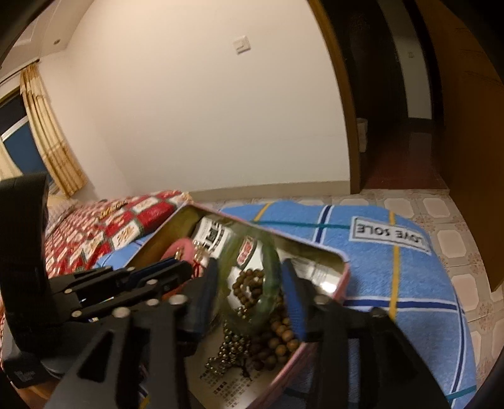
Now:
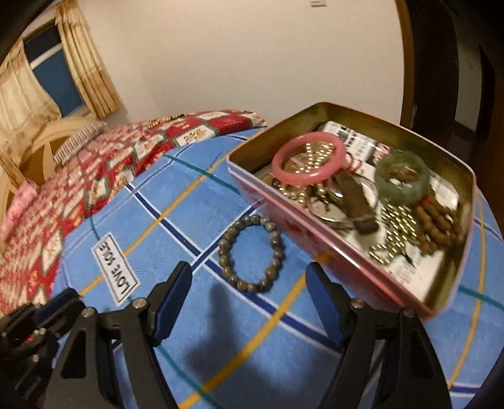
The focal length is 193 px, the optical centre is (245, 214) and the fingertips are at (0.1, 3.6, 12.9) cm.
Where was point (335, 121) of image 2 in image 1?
[207, 217]
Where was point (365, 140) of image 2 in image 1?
[232, 234]
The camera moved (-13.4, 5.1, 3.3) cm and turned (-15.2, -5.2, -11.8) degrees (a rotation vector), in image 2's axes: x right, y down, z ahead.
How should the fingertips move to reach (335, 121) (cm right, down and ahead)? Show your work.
Same point in image 1: (207, 217)
Lens distortion: too large to triangulate
Depth ≈ 20.5 cm
Right of the camera ≈ 11.3 cm
Down from the camera ≈ -11.8 cm
From the fingertips = (right, down, depth) − fingertips = (11.3, -11.8, 20.5) − (0.1, 3.6, 12.9) = (11.2, -15.4, 7.6) cm
Between the fingers? no
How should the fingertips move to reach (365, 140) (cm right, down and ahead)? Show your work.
Same point in image 1: (232, 234)
Lens distortion: too large to triangulate
Depth ≈ 18.2 cm
Right of the camera ≈ 14.0 cm
Down from the camera ≈ -8.7 cm
From the fingertips = (right, down, depth) − fingertips = (14.0, -8.7, 18.2) − (0.1, 3.6, 12.9) = (13.9, -12.3, 5.3) cm
Between the fingers? no
